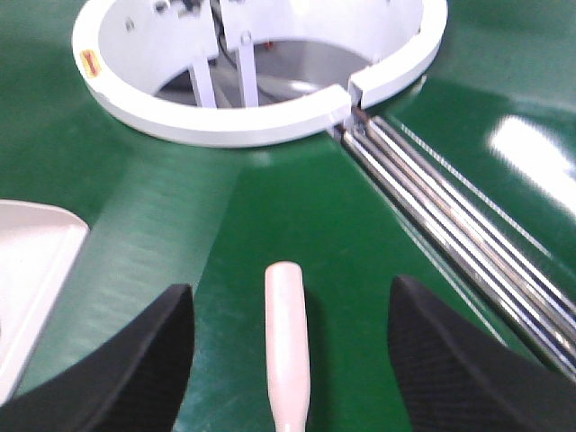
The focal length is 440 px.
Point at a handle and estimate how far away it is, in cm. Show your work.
Position in the image: (286, 333)
Endpoints: (266, 348), (307, 346)
Span in the image = √((307 − 266)² + (348 − 346)²) = 41 px
Actual span ≈ 3.6 cm
Distance = focal length × actual span ÷ span in the image = 440 × 3.6 ÷ 41 = 38.6 cm
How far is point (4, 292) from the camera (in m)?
0.499
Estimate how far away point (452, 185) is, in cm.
58.7
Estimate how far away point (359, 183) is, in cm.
58.9
